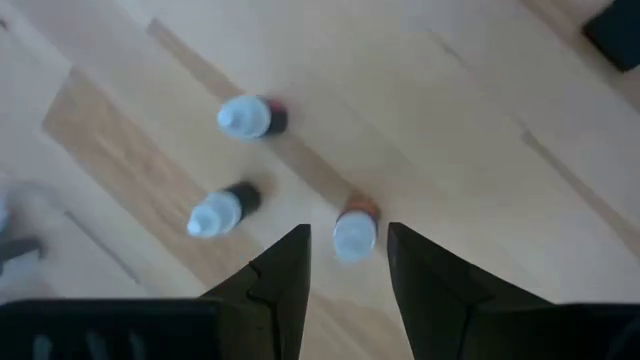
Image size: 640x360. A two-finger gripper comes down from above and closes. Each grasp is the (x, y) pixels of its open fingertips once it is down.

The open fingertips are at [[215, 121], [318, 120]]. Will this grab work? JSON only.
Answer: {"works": true}

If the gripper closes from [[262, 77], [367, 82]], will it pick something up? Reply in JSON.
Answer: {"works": false, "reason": "slips"}

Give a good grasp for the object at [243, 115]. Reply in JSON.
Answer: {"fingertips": [[263, 150], [266, 87]]}

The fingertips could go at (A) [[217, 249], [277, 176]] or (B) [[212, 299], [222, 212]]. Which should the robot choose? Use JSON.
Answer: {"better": "A", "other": "finger_hits_object"}

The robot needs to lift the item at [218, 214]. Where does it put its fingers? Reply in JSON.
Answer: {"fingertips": [[215, 168], [253, 241]]}

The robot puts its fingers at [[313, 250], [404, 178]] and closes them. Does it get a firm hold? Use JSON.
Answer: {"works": true}

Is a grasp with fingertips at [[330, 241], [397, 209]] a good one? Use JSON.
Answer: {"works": true}

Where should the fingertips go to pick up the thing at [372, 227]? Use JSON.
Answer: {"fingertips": [[321, 206], [400, 235]]}

